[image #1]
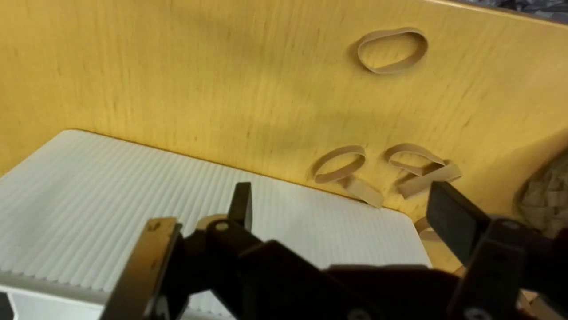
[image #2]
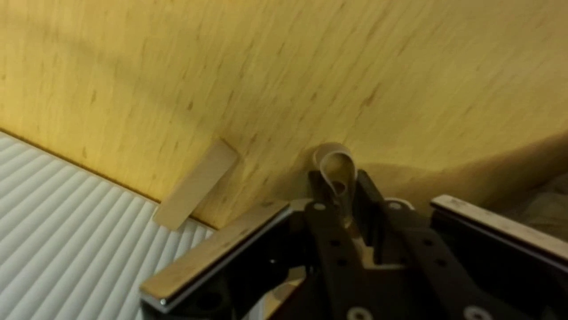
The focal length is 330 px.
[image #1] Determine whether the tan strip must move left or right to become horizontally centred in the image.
left

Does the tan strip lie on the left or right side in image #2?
left

